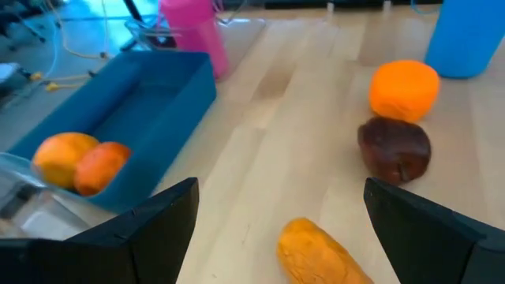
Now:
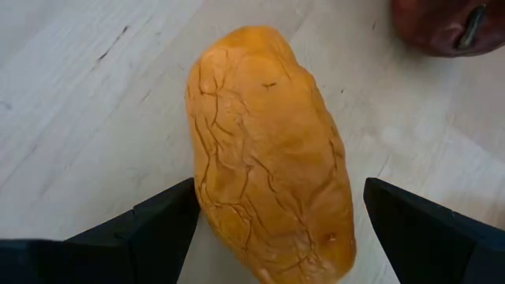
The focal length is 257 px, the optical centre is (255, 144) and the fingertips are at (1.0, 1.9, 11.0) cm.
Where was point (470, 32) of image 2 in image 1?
[403, 174]
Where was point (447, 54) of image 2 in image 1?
[400, 183]
